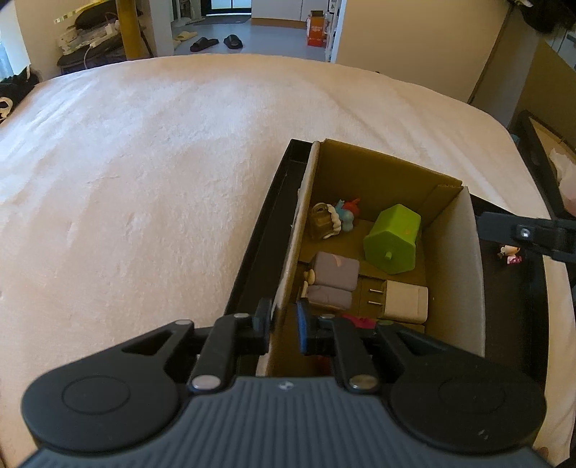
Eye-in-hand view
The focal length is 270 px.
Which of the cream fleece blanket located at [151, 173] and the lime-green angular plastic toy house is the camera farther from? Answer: The cream fleece blanket.
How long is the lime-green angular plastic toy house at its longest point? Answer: 62 millimeters.
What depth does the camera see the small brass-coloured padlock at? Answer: 233 millimeters.
